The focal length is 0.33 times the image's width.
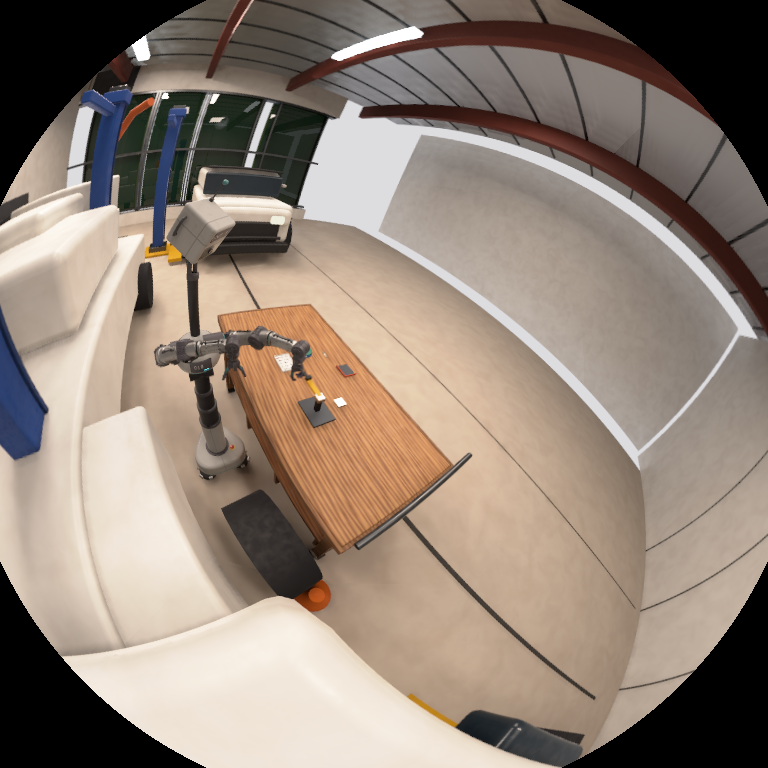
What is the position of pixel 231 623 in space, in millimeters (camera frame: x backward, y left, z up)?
(-219, 240, -376)

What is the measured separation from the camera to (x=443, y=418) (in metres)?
3.151

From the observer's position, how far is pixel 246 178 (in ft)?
11.566

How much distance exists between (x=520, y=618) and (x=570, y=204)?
35.971ft

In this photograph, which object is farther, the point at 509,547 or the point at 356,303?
the point at 356,303

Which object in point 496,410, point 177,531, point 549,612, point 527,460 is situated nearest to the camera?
point 177,531

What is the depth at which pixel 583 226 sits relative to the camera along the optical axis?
18.653 ft

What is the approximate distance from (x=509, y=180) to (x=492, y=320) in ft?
20.352

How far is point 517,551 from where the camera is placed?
2.043 meters

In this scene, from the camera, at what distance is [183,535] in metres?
0.640

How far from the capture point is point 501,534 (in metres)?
2.159

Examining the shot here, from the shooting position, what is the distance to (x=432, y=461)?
149.3cm

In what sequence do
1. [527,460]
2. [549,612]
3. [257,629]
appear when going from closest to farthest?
1. [257,629]
2. [549,612]
3. [527,460]

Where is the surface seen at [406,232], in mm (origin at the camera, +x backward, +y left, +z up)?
(-11115, -1119, 7536)

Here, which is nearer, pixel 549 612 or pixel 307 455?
pixel 307 455

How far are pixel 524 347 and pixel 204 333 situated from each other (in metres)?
7.799

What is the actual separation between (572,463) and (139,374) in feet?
21.101

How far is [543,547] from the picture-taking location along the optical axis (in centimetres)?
214.9

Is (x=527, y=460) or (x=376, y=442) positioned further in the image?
(x=527, y=460)

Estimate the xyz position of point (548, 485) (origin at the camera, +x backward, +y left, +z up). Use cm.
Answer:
(-293.9, -237.0, -146.2)

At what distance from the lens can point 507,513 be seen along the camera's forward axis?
2385 mm

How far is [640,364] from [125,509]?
10.969 meters

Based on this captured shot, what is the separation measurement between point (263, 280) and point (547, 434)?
19.232 ft
